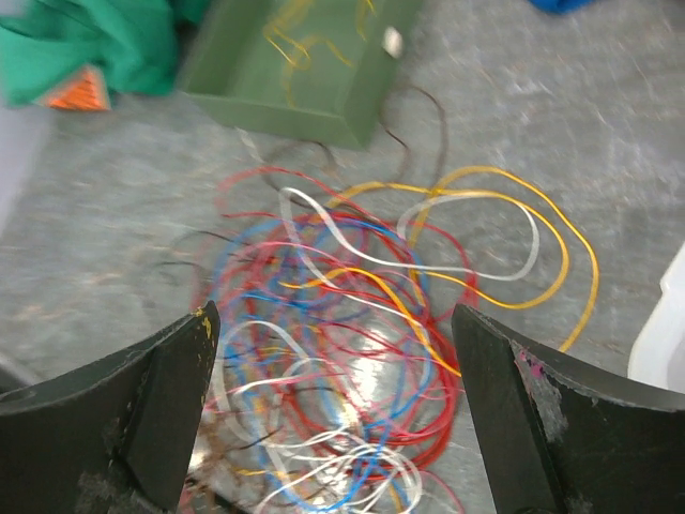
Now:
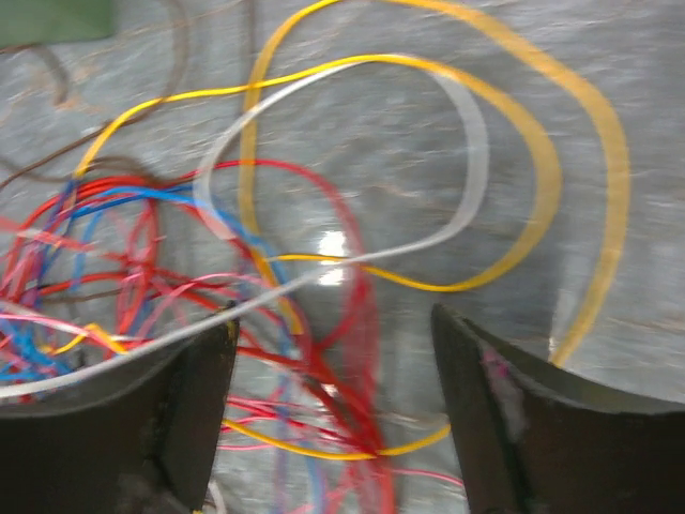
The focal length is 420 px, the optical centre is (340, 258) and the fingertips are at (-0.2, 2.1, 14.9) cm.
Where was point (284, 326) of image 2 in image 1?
[416, 305]
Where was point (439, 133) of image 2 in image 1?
[519, 235]
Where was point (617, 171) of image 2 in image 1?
[597, 270]
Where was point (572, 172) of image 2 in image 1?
[576, 266]
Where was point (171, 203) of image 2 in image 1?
[374, 233]
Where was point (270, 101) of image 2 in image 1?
[441, 200]
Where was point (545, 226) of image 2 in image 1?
[560, 287]
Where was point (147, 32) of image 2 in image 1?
[385, 153]
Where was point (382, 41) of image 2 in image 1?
[501, 189]
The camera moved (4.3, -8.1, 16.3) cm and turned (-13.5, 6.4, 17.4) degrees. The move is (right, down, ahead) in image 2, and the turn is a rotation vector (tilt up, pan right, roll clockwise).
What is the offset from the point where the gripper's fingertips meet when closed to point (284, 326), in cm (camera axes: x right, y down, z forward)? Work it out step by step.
Match in image 1: (416, 305)
Lens distortion: small
Corrected for the turn = (416, 305) rotated by (13.5, -6.4, -17.4) degrees = (365, 189)
Shift in y = 189 - 326 = -137 px
Pixels from centre = 189 - 258 = -69 px
Depth = (focal length × move down - pixels from centre × move ahead) / shift = (420 × (-8.1) - (-69) × 16.3) / (-137) = (-3402 - (-1124.7)) / (-137) = -2277.3 / (-137) = 16.6 cm
Right of the camera = (x - centre x) × depth / focal length = (284 - 340) × 16.6 / 420 = -2.2 cm
Down from the camera = (y - centre y) × depth / focal length = (326 - 258) × 16.6 / 420 = 2.7 cm
From the fingertips = (right, down, depth) - fingertips = (-2.2, 2.7, 16.6) - (-0.2, 2.1, 14.9) = (-2.0, 0.6, 1.7) cm
Between the fingers? maybe
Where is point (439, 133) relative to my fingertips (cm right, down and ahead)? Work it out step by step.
Match in image 1: (519, 235)
Lens distortion: small
Corrected for the turn = (519, 235) rotated by (13.5, -6.4, -17.4) degrees = (444, 89)
Shift in y = 89 - 133 = -44 px
Pixels from centre = 89 - 258 = -169 px
Depth = (focal length × move down - pixels from centre × move ahead) / shift = (420 × (-8.1) - (-169) × 16.3) / (-44) = (-3402 - (-2754.7)) / (-44) = -647.3 / (-44) = 14.7 cm
Right of the camera = (x - centre x) × depth / focal length = (439 - 340) × 14.7 / 420 = 3.5 cm
Down from the camera = (y - centre y) × depth / focal length = (133 - 258) × 14.7 / 420 = -4.4 cm
From the fingertips = (right, down, depth) - fingertips = (3.5, -4.4, 14.7) - (-0.2, 2.1, 14.9) = (3.7, -6.5, -0.2) cm
Between the fingers? no
